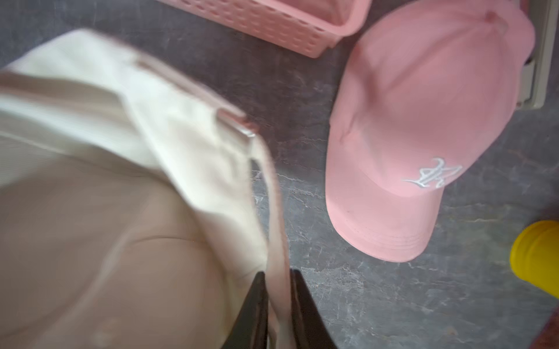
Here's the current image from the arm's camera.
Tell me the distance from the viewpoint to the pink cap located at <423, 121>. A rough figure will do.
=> Estimated at 164 mm.
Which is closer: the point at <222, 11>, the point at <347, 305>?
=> It looks like the point at <222, 11> is nearer.
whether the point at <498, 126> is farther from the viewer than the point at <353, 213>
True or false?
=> False.
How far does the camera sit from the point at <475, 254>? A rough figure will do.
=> 295 mm or so.
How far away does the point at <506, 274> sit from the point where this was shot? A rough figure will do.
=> It's 304 mm away.
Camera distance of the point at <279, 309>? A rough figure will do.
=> 75 mm or so.
